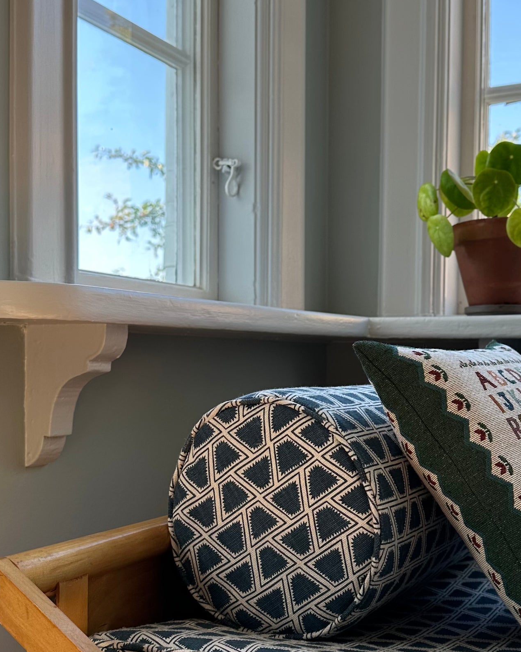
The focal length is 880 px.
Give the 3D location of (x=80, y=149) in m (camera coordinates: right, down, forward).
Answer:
(-0.28, -0.28, 1.42)

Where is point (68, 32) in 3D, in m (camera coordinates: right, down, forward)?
(-0.26, -0.40, 1.23)

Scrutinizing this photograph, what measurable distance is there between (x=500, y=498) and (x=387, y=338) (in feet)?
3.27

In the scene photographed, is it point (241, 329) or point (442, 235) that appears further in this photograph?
point (442, 235)

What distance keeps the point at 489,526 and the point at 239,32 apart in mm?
1238

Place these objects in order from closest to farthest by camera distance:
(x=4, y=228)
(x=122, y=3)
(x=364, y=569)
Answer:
(x=364, y=569), (x=4, y=228), (x=122, y=3)

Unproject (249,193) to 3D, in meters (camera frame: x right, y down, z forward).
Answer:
(-0.02, -0.26, 1.74)

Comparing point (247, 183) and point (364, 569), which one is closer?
point (364, 569)

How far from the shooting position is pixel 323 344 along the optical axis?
201 centimetres

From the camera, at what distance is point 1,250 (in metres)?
1.13

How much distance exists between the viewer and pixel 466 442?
840 millimetres

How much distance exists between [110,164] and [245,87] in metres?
0.39

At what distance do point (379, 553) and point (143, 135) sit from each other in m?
0.97

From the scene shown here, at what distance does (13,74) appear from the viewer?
115cm

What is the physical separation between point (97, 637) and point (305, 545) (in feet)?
0.75

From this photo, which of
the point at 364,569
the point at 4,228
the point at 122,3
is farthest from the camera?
the point at 122,3

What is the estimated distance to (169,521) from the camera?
95cm

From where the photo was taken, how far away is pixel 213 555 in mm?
914

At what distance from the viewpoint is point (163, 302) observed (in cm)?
112

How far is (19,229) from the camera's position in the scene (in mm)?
1143

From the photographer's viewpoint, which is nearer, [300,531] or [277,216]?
[300,531]

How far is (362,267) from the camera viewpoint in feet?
6.52

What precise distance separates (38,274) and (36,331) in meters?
0.08
